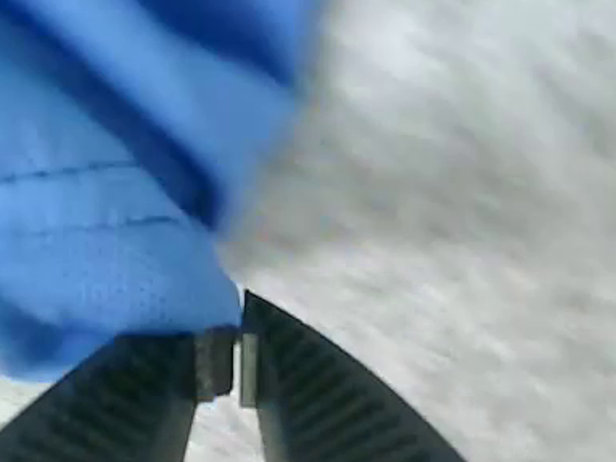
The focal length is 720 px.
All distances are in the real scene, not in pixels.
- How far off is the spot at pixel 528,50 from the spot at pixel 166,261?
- Approx. 7.3 cm
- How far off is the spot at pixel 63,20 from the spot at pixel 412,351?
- Approx. 10.4 cm
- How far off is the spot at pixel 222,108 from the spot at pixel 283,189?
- Approx. 2.5 cm
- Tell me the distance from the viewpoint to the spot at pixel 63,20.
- Approx. 11.7 cm
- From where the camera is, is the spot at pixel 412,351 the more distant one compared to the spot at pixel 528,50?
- Yes
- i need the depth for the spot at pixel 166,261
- Approx. 13.2 cm
